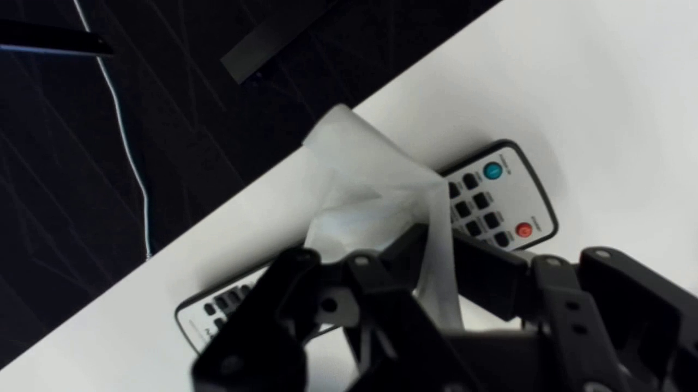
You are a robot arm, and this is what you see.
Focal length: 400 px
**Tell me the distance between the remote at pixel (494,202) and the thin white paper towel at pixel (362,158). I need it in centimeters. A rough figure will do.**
6cm

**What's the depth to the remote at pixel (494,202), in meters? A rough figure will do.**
0.18m

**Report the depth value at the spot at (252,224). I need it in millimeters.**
221mm

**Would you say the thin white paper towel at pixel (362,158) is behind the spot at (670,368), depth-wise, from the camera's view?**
Yep

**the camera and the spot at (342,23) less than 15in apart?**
Nope

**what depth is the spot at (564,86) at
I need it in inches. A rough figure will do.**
7in

